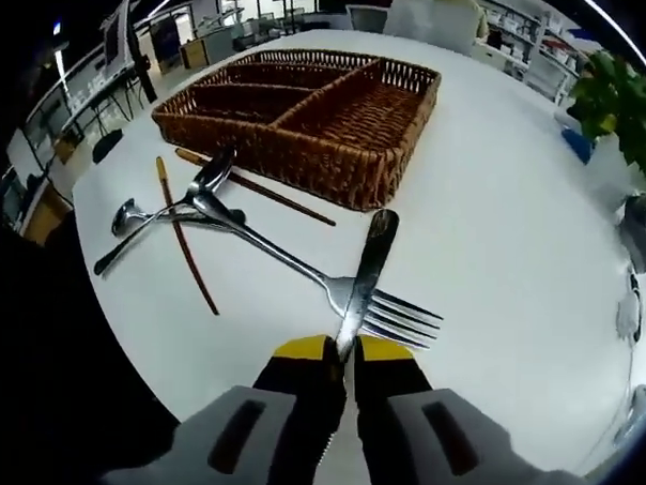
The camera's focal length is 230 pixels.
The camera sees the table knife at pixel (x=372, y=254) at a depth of 14.8 cm.
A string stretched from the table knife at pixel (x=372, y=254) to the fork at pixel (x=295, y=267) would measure 5.2 cm.
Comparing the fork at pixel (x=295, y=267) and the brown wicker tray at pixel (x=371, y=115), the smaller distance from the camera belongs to the fork.
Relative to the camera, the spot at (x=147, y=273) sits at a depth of 15.3 cm.
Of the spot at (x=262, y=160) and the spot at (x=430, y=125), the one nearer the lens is the spot at (x=262, y=160).
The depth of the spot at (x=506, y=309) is 12.0 cm.
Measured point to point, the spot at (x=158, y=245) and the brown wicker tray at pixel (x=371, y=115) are 26.3 cm apart.
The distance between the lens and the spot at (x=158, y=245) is 16.6 cm.
